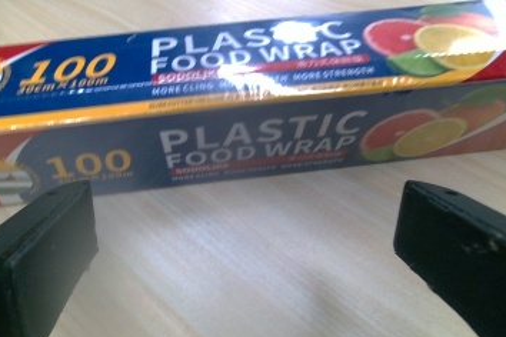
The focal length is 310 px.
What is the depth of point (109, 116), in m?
0.112
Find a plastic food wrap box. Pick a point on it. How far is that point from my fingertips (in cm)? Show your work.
Where the fingertips would meet: pixel (239, 189), depth ~ 11.2 cm
Plastic food wrap box: pixel (180, 106), depth ~ 11.3 cm
Ahead = object depth - fingertip depth = 11.3 - 11.2 = 0.1 cm
Right of the fingertips ~ -2.1 cm
Down from the fingertips ~ -3.0 cm
Total distance = sqrt(ahead**2 + right**2 + down**2) = sqrt(0.1**2 + (-2.1)**2 + (-3.0)**2) = 3.7 cm
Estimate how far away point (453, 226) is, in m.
0.070
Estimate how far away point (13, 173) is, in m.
0.130
